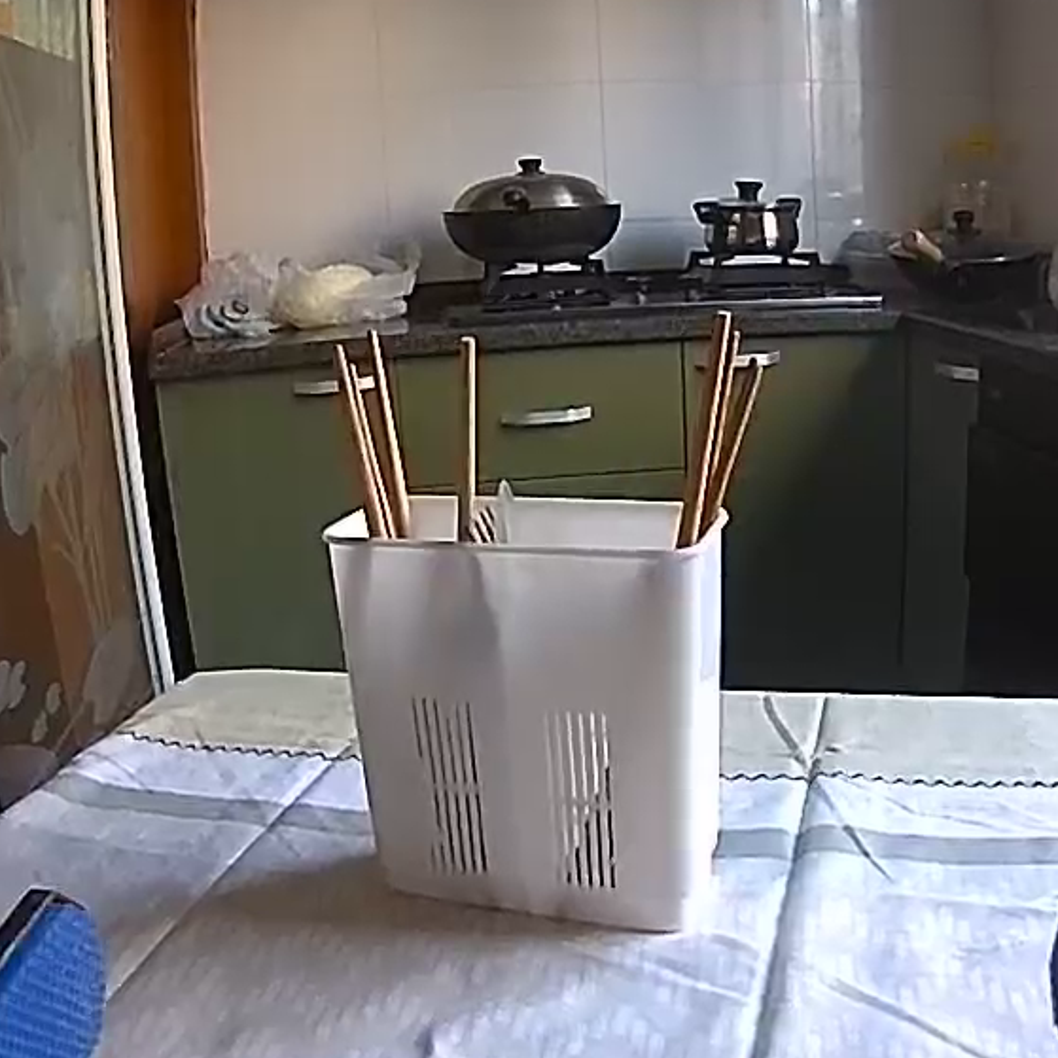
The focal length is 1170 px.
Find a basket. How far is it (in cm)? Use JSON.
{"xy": [538, 680], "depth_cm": 42.0}
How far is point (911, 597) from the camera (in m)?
2.039
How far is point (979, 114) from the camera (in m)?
2.351
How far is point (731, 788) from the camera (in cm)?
55.3
